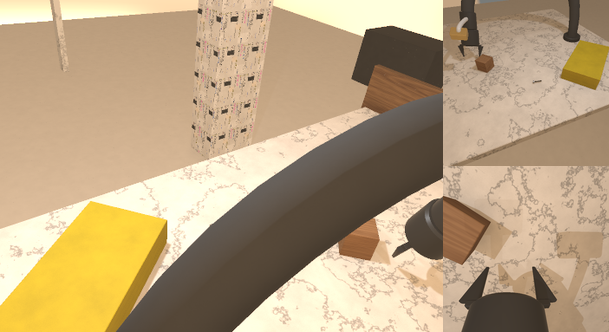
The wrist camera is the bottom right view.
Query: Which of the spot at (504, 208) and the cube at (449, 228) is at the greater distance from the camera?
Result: Depth comparison of the spot at (504, 208) and the cube at (449, 228): the farther is the spot at (504, 208).
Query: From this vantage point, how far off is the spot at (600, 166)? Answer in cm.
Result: The depth of the spot at (600, 166) is 14.9 cm.
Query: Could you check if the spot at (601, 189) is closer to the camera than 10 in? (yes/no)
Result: yes
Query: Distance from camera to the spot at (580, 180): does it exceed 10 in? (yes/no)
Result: no
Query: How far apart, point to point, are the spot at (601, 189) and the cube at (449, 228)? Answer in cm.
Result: distance from the spot at (601, 189) to the cube at (449, 228) is roughly 21.1 cm
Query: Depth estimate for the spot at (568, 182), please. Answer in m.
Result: The camera sees the spot at (568, 182) at a depth of 0.147 m.
